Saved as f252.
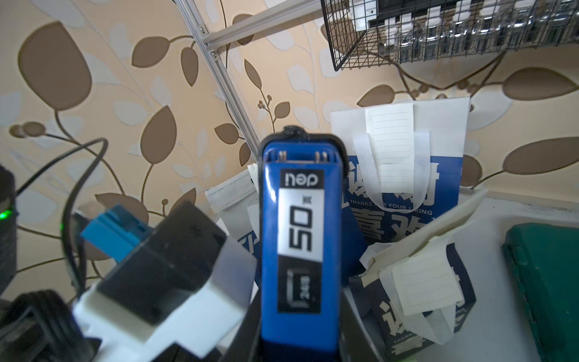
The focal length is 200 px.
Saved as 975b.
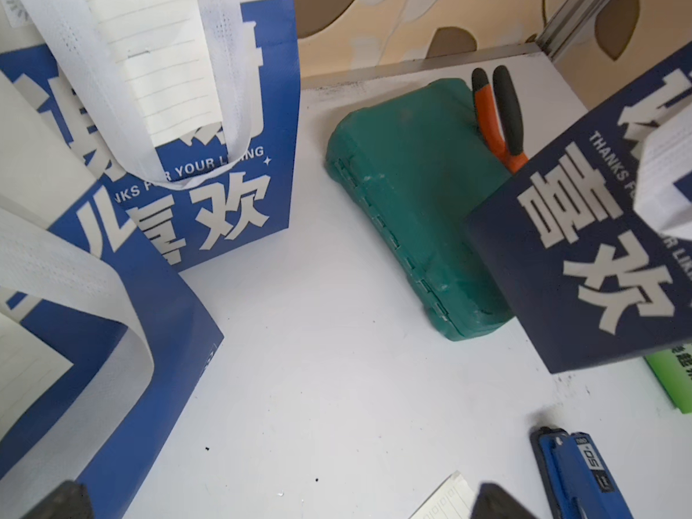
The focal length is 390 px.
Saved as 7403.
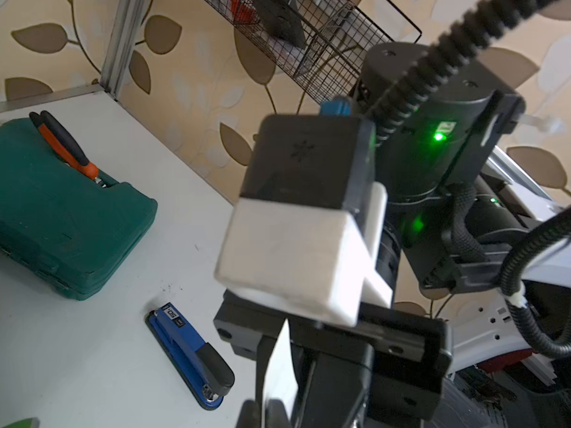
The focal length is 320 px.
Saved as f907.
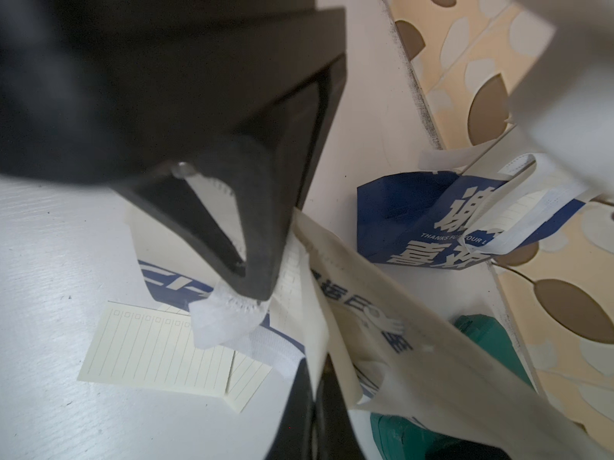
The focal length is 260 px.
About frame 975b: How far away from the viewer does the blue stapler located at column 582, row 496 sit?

13.5 inches

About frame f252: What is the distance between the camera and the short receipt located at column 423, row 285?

9.3 inches

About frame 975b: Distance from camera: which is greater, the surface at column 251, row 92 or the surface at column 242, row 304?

The surface at column 242, row 304

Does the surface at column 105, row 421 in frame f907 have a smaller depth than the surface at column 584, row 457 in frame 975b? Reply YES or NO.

YES

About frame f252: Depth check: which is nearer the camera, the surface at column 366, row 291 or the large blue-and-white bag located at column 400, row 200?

The surface at column 366, row 291

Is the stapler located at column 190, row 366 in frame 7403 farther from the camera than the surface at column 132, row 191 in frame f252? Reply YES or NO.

NO

